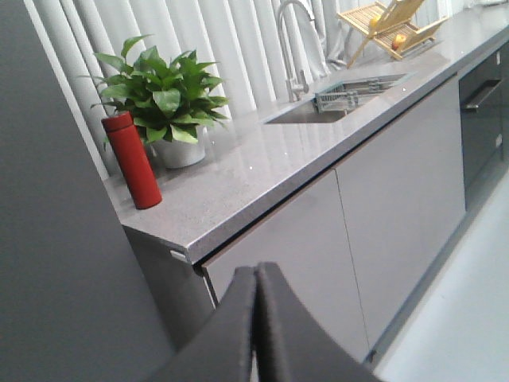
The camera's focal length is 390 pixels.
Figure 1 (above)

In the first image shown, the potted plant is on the left.
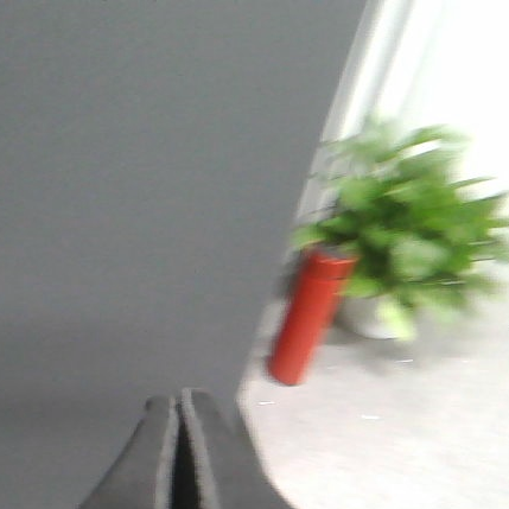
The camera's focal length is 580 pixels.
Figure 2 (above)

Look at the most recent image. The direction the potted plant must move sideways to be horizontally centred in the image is left.
